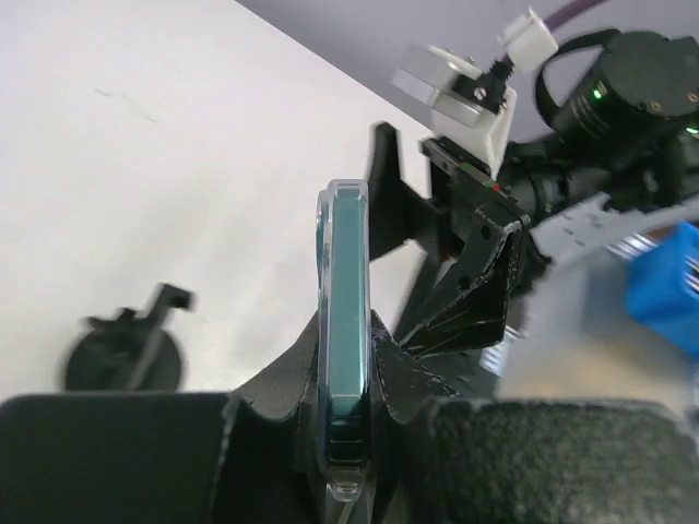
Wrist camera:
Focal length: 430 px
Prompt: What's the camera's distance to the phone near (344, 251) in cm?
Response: 10.8

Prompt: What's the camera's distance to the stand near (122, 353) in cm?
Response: 26.4

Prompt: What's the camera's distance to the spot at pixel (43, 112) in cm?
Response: 50.8

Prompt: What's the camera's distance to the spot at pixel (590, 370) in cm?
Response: 65.8

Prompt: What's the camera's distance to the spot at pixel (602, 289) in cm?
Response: 74.0

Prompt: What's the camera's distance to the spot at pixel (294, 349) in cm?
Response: 10.5

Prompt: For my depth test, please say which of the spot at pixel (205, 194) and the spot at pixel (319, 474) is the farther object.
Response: spot at pixel (205, 194)

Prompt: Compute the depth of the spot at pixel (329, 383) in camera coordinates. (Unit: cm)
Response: 9.3

